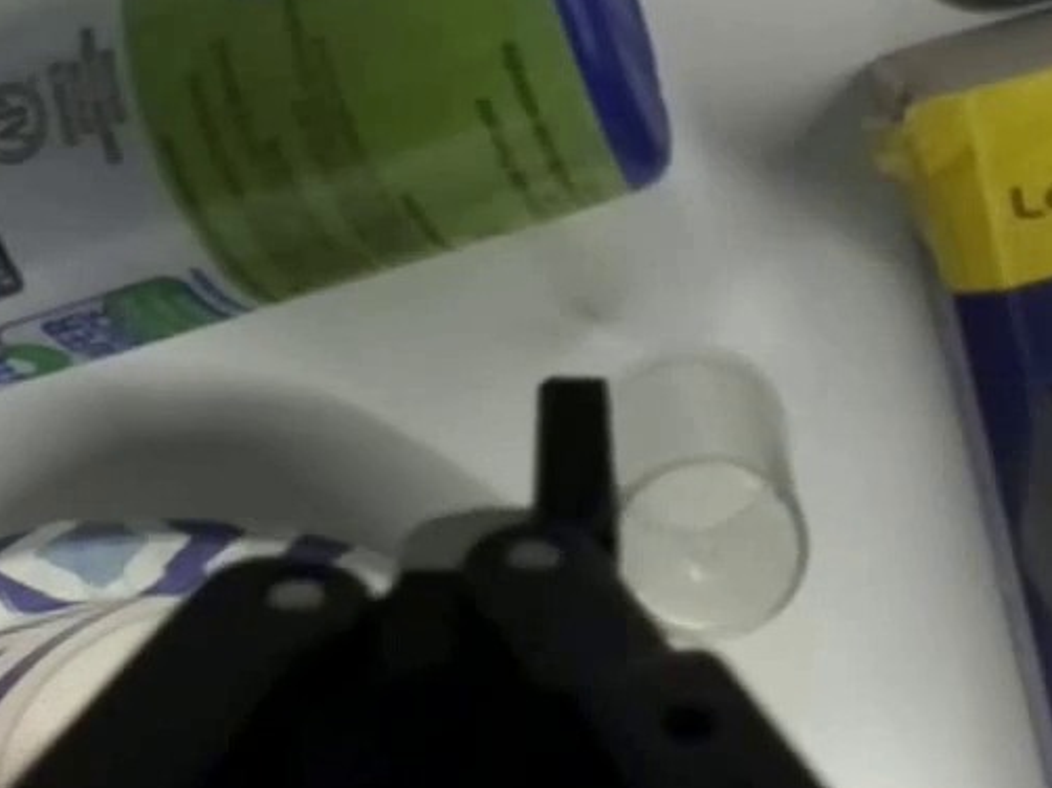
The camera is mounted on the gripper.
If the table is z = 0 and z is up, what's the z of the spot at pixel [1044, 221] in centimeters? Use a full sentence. Relative to the table, the height of the spot at pixel [1044, 221] is 4.5 cm.
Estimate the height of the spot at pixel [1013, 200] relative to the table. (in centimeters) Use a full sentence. Relative to the table, the height of the spot at pixel [1013, 200] is 4.5 cm.
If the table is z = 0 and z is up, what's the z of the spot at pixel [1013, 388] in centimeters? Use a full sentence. Relative to the table, the height of the spot at pixel [1013, 388] is 4.3 cm.
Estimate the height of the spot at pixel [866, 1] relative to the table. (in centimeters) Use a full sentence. Measured up from the table, the spot at pixel [866, 1] is at 0.0 cm.
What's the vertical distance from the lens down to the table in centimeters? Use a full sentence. The camera is 22.2 cm above the table.
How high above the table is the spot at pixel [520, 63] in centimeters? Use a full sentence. Relative to the table, the height of the spot at pixel [520, 63] is 5.4 cm.
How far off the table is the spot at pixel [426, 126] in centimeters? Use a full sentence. The spot at pixel [426, 126] is 5.3 cm above the table.
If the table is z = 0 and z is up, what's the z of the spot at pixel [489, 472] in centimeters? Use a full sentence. The spot at pixel [489, 472] is 0.0 cm above the table.
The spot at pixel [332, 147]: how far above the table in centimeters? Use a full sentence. Relative to the table, the height of the spot at pixel [332, 147] is 5.3 cm.
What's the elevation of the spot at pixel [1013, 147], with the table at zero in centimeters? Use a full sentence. The spot at pixel [1013, 147] is 4.5 cm above the table.
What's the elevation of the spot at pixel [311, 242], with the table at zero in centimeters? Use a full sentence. Relative to the table, the height of the spot at pixel [311, 242] is 4.8 cm.
